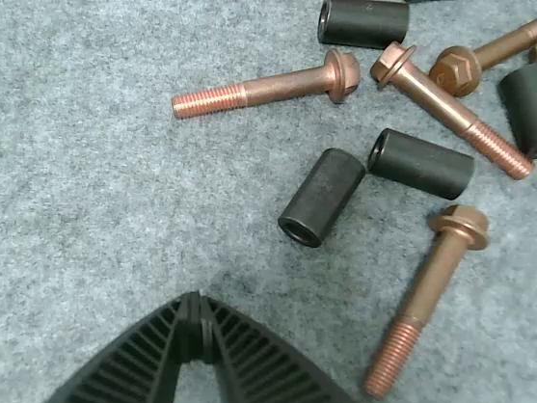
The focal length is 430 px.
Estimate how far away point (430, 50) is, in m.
0.19
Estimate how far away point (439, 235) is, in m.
0.17
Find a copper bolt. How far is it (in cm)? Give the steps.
Pixel: (461, 227)
Endpoints: (378, 352), (474, 208)
Span in the image = √((474 - 378)² + (352 - 208)²) = 173 px
Actual span ≈ 6.1 cm
Depth = focal length · actual span / span in the image = 430 · 6.1 / 173 = 15.2 cm
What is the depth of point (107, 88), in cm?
18.1
